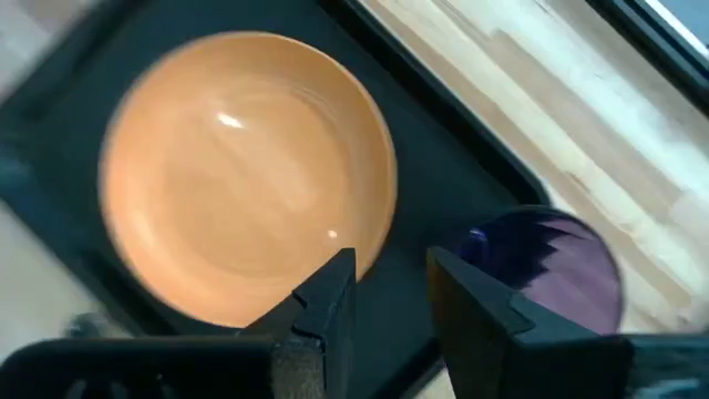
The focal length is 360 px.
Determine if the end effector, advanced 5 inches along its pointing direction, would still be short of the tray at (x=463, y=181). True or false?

True

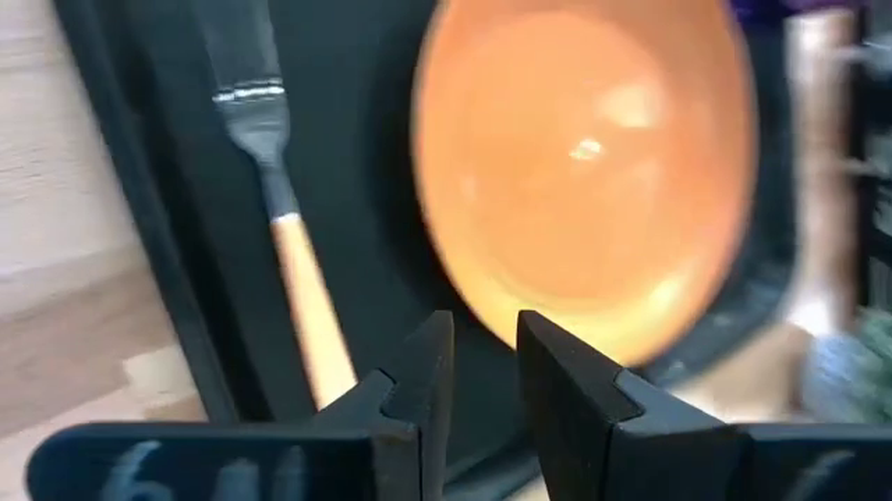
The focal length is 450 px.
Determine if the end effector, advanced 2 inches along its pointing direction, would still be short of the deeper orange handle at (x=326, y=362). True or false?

True

